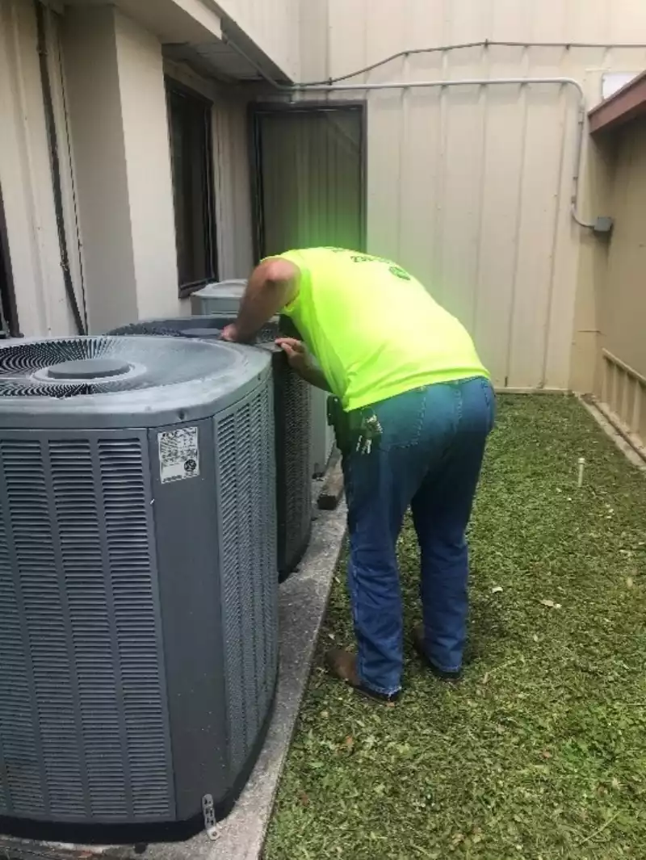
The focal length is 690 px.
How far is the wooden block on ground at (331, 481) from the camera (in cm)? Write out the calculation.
Edges: (339, 458), (320, 510)
Actual size: about 31.9 cm
Size in the image = sqrt((339 - 320)^2 + (510 - 458)^2) = 55 px
Depth = focal length * actual size / size in the image = 690 * 31.9 / 55 = 400.2 cm
